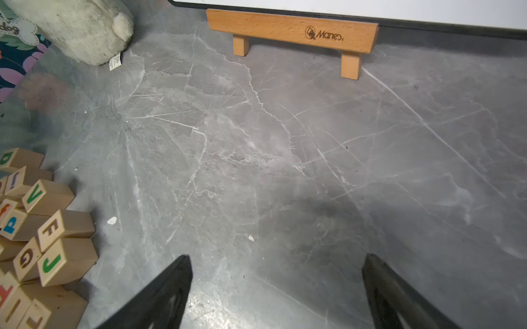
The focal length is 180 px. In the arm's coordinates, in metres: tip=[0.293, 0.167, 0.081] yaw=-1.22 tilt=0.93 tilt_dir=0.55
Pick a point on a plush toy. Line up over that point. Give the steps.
Plush toy: pixel (88, 28)
Going straight down, the gripper lands at: (294, 261)
Offset right in the image ≈ -0.305 m
Offset up in the image ≈ 0.307 m
Image right, in the arm's axes = (cos(yaw), sin(yaw)) = (cos(-1.22), sin(-1.22)) = (0.344, -0.939)
Image up, in the arm's axes = (-sin(yaw), cos(yaw)) = (0.939, 0.344)
Move = offset right × image right + offset up × image up = -0.305 × (0.344, -0.939) + 0.307 × (0.939, 0.344) = (0.183, 0.392) m
Goal = tip + move = (0.293, 0.167) + (0.183, 0.392) = (0.476, 0.559) m
Distance to move = √(0.183² + 0.392²) = 0.433 m
Lined up to begin with (within 0.02 m)? 0.433 ≥ 0.02, so no
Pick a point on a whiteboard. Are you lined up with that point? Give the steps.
Whiteboard: pixel (420, 13)
Going straight down, the gripper lands at: (294, 261)
Offset right in the image ≈ 0.116 m
Offset up in the image ≈ 0.166 m
Image right, in the arm's axes = (cos(yaw), sin(yaw)) = (cos(-1.22), sin(-1.22)) = (0.344, -0.939)
Image up, in the arm's axes = (-sin(yaw), cos(yaw)) = (0.939, 0.344)
Move = offset right × image right + offset up × image up = 0.116 × (0.344, -0.939) + 0.166 × (0.939, 0.344) = (0.196, -0.052) m
Goal = tip + move = (0.293, 0.167) + (0.196, -0.052) = (0.489, 0.115) m
Distance to move = √(0.196² + (-0.052)²) = 0.203 m
Lined up (within 0.02 m)? 0.203 ≥ 0.02, so no
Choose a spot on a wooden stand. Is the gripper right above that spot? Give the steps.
Wooden stand: pixel (350, 37)
Going straight down, the gripper lands at: (294, 261)
Offset right in the image ≈ 0.065 m
Offset up in the image ≈ 0.165 m
Image right, in the arm's axes = (cos(yaw), sin(yaw)) = (cos(-1.22), sin(-1.22)) = (0.344, -0.939)
Image up, in the arm's axes = (-sin(yaw), cos(yaw)) = (0.939, 0.344)
Move = offset right × image right + offset up × image up = 0.065 × (0.344, -0.939) + 0.165 × (0.939, 0.344) = (0.177, -0.004) m
Goal = tip + move = (0.293, 0.167) + (0.177, -0.004) = (0.470, 0.163) m
Distance to move = √(0.177² + (-0.004)²) = 0.177 m
Lined up (within 0.02 m)? 0.177 ≥ 0.02, so no
